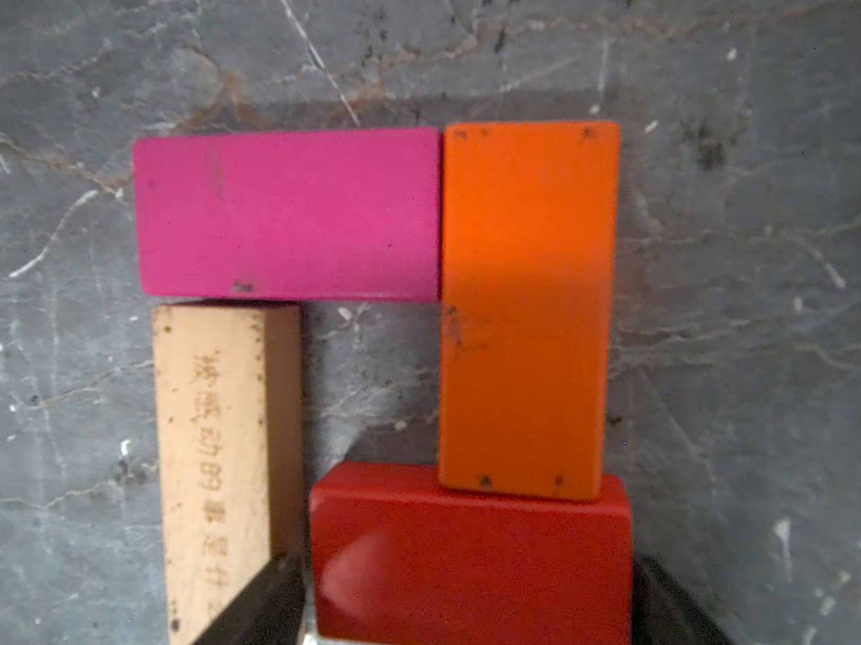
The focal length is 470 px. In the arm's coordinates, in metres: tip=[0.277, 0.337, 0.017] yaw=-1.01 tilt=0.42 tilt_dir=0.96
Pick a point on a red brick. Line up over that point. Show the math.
Red brick: at (470, 566)
Going straight down, the gripper lands at: (472, 578)
Gap right in the picture ≈ 0.001 m
Gap up in the picture ≈ 0.008 m
Picture right, in the arm's axes = (cos(yaw), sin(yaw)) = (cos(-1.01), sin(-1.01)) = (0.532, -0.847)
Picture up, in the arm's axes = (-sin(yaw), cos(yaw)) = (0.847, 0.532)
Move = gap right × picture right + gap up × picture up = 0.001 × (0.532, -0.847) + 0.008 × (0.847, 0.532) = (0.007, 0.003) m
Goal = tip + move = (0.277, 0.337) + (0.007, 0.003) = (0.284, 0.340) m
Distance to move = √(0.007² + 0.003²) = 0.008 m
Lined up already (within 0.02 m)? 0.008 < 0.02, so yes
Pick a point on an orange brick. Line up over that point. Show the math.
Orange brick: at (527, 306)
Going straight down, the gripper lands at: (472, 578)
Gap right in the picture ≈ 0.011 m
Gap up in the picture ≈ 0.053 m
Picture right, in the arm's axes = (cos(yaw), sin(yaw)) = (cos(-1.01), sin(-1.01)) = (0.532, -0.847)
Picture up, in the arm's axes = (-sin(yaw), cos(yaw)) = (0.847, 0.532)
Move = gap right × picture right + gap up × picture up = 0.011 × (0.532, -0.847) + 0.053 × (0.847, 0.532) = (0.051, 0.019) m
Goal = tip + move = (0.277, 0.337) + (0.051, 0.019) = (0.328, 0.356) m
Distance to move = √(0.051² + 0.019²) = 0.054 m
Lined up already (within 0.02 m)? 0.054 ≥ 0.02, so no
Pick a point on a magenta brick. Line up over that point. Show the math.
Magenta brick: at (289, 216)
Going straight down, the gripper lands at: (472, 578)
Gap right in the picture ≈ -0.032 m
Gap up in the picture ≈ 0.067 m
Picture right, in the arm's axes = (cos(yaw), sin(yaw)) = (cos(-1.01), sin(-1.01)) = (0.532, -0.847)
Picture up, in the arm's axes = (-sin(yaw), cos(yaw)) = (0.847, 0.532)
Move = gap right × picture right + gap up × picture up = -0.032 × (0.532, -0.847) + 0.067 × (0.847, 0.532) = (0.040, 0.063) m
Goal = tip + move = (0.277, 0.337) + (0.040, 0.063) = (0.317, 0.400) m
Distance to move = √(0.040² + 0.063²) = 0.075 m
Lined up already (within 0.02 m)? 0.075 ≥ 0.02, so no
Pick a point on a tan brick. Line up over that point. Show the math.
Tan brick: at (220, 458)
Going straight down, the gripper lands at: (472, 578)
Gap right in the picture ≈ -0.049 m
Gap up in the picture ≈ 0.023 m
Picture right, in the arm's axes = (cos(yaw), sin(yaw)) = (cos(-1.01), sin(-1.01)) = (0.532, -0.847)
Picture up, in the arm's axes = (-sin(yaw), cos(yaw)) = (0.847, 0.532)
Move = gap right × picture right + gap up × picture up = -0.049 × (0.532, -0.847) + 0.023 × (0.847, 0.532) = (-0.007, 0.054) m
Goal = tip + move = (0.277, 0.337) + (-0.007, 0.054) = (0.270, 0.391) m
Distance to move = √((-0.007)² + 0.054²) = 0.054 m
Lined up already (within 0.02 m)? 0.054 ≥ 0.02, so no
